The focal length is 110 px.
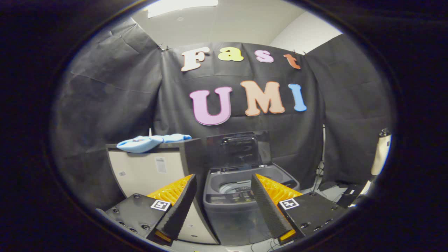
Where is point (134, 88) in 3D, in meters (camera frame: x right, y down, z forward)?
(-0.614, -0.324, 0.526)

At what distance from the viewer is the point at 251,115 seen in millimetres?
790

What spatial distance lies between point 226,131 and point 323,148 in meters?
0.991

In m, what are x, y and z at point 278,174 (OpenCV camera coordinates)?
(0.266, 0.252, 0.493)

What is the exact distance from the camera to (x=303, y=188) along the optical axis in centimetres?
79.9

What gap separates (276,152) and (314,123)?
19.27 inches

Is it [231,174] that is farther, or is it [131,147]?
[231,174]

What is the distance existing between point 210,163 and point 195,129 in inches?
11.70

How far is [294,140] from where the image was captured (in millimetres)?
792

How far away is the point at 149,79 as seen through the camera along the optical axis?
0.654 meters

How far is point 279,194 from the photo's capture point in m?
0.085

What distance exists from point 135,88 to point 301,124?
1283 mm

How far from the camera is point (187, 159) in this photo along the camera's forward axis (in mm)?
311

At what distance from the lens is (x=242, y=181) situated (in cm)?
57.2

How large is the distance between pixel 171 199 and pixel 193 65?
1061 mm

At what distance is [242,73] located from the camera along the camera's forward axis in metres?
0.812

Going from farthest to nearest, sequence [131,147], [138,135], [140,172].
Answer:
[138,135]
[140,172]
[131,147]

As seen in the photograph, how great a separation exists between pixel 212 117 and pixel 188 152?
0.492 m

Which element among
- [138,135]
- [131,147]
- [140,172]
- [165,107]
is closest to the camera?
[131,147]

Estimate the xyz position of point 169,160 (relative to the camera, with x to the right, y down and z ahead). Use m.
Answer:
(-0.168, 0.101, 0.298)

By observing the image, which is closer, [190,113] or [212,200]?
[212,200]

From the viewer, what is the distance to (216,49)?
831 millimetres

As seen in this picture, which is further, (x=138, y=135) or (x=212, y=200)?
(x=138, y=135)
